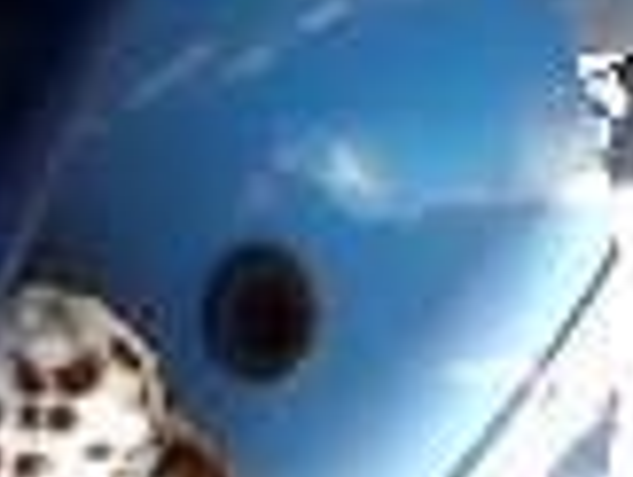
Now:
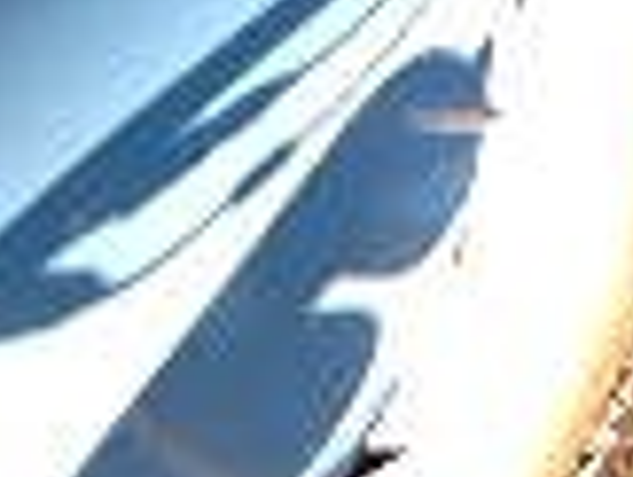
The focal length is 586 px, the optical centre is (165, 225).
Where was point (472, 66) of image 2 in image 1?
[612, 417]
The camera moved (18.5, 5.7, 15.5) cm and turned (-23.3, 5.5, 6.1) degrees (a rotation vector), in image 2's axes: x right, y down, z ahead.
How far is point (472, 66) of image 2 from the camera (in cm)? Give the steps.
Same point in image 1: (612, 417)
Lens distortion: too large to triangulate
Depth by eye ~ 43.4 cm
